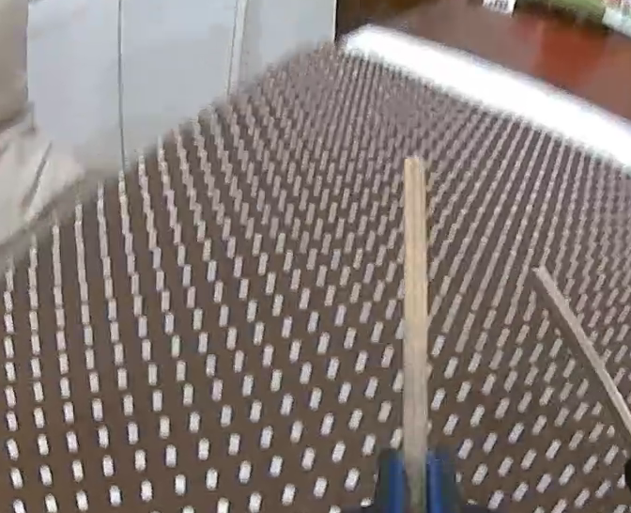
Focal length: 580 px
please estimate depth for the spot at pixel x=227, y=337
about 23.5cm
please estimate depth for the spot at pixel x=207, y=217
about 28.8cm
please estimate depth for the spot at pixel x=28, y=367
about 20.9cm
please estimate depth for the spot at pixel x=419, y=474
about 11.7cm
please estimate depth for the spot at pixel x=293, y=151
about 34.3cm
